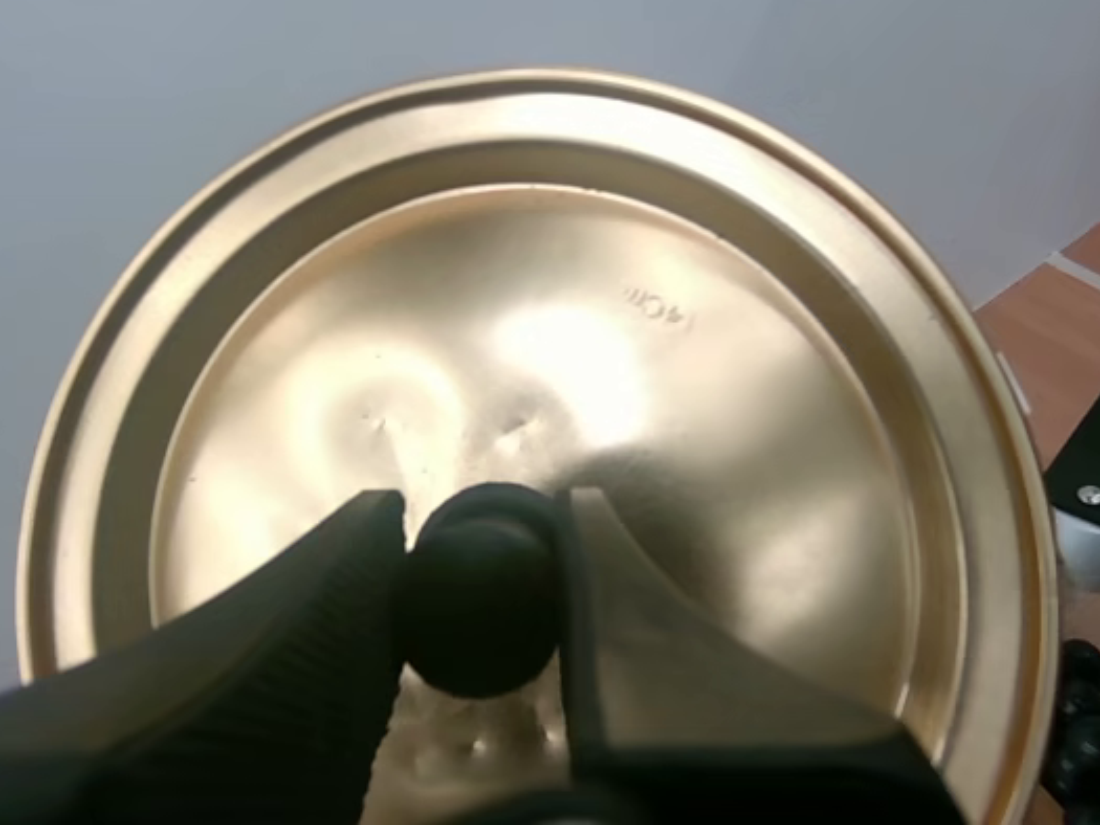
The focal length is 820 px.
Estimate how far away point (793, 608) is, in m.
0.135
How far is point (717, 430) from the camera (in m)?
0.141
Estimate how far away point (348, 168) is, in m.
0.147
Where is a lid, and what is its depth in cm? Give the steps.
Pixel: (537, 279)
Edge pixels: (85, 340), (1040, 484)
Apparent span = √((1040 - 85)² + (484 - 340)²) = 966 px
True span ≈ 16.2 cm
Depth = focal length × true span / apparent span = 820 × 16.2 / 966 = 13.8 cm
